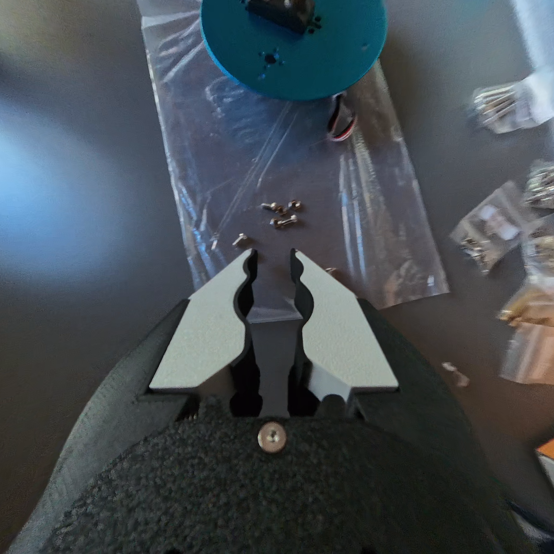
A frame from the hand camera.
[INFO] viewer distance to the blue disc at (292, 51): 5.8 inches
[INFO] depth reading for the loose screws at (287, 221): 6.5 inches
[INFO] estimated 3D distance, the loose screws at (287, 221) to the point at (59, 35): 9.0 inches
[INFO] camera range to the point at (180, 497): 1.6 inches
